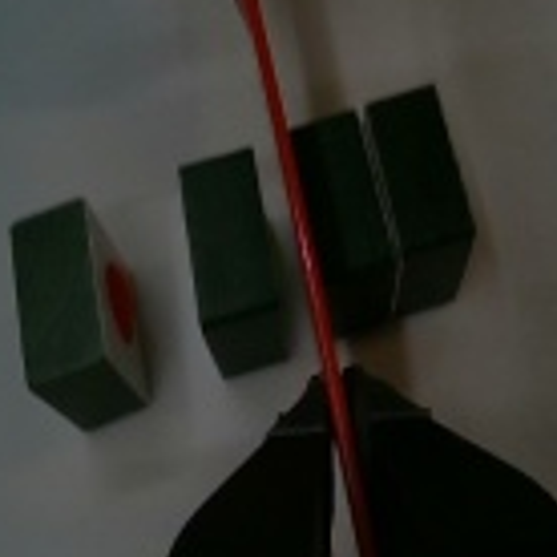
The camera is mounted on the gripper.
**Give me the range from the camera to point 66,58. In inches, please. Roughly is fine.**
9 in

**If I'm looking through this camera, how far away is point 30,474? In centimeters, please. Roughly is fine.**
20 cm

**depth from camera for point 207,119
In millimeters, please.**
224 mm

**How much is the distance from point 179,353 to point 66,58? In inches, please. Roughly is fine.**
4 in

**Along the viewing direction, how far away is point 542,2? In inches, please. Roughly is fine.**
9 in

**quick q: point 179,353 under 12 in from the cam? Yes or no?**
Yes

